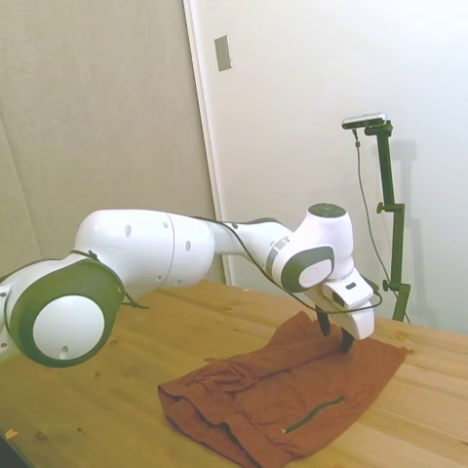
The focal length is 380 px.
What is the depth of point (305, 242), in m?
0.653
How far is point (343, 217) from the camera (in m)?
0.669
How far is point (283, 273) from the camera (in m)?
0.645
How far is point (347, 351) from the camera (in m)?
0.816
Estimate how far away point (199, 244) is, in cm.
51.6
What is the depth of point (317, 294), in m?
0.819
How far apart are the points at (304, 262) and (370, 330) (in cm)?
21.0
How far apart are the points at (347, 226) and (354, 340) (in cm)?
27.4
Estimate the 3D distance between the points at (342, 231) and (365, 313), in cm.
16.4
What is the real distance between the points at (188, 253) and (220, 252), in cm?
18.1
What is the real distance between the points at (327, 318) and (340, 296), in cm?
18.0
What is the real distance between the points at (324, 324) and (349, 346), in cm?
8.0
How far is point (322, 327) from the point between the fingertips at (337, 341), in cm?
4.6
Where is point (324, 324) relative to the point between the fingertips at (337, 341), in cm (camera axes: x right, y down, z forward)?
-2.9, -3.8, 0.8
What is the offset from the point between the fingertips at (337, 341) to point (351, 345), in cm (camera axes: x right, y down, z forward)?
1.6, -0.6, -5.1
